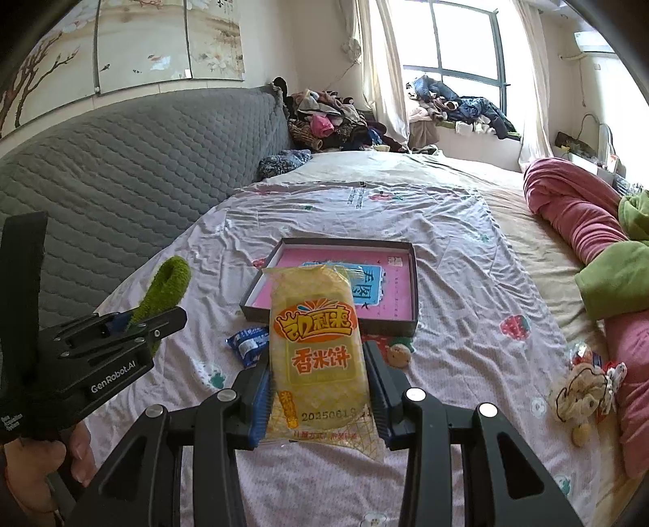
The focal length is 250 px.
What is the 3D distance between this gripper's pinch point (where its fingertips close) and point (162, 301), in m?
0.137

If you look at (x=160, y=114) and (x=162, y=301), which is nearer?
(x=162, y=301)

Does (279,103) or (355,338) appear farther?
(279,103)

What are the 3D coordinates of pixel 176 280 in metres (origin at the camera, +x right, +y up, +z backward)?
(-0.119, 0.003, -0.179)

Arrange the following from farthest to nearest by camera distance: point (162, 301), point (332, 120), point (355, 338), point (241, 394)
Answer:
point (332, 120) > point (162, 301) > point (355, 338) > point (241, 394)

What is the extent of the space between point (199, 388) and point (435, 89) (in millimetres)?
3310

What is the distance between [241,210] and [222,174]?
0.379 m

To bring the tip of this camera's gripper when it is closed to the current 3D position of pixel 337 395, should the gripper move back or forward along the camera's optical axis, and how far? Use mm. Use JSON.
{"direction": "back", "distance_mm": 41}

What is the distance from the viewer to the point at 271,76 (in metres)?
1.605

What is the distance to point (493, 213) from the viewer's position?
680mm

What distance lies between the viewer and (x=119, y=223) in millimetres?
569

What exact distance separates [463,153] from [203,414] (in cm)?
302.5

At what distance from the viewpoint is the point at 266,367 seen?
9.6 cm

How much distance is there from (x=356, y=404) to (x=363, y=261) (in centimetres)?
45.9

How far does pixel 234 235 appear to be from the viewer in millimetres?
684

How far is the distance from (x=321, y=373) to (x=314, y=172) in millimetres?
1245

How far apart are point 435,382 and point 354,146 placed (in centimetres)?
183.5

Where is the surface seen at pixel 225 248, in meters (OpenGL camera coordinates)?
(-0.263, 0.095, -0.639)

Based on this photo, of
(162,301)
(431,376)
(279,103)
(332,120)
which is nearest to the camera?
(162,301)

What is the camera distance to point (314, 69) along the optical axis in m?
1.912

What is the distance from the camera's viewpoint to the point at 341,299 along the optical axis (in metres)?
0.112

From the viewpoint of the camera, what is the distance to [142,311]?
0.533ft

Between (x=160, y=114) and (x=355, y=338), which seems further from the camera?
(x=160, y=114)

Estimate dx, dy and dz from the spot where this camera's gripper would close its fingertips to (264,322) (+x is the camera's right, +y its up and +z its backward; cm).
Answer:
(-10.4, -3.4, -30.5)

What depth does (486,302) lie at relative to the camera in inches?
15.51

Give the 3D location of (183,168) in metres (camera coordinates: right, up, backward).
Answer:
(-0.550, 0.456, -0.803)

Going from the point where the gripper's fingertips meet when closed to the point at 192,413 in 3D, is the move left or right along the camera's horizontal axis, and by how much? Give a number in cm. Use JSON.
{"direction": "left", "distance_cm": 4.5}
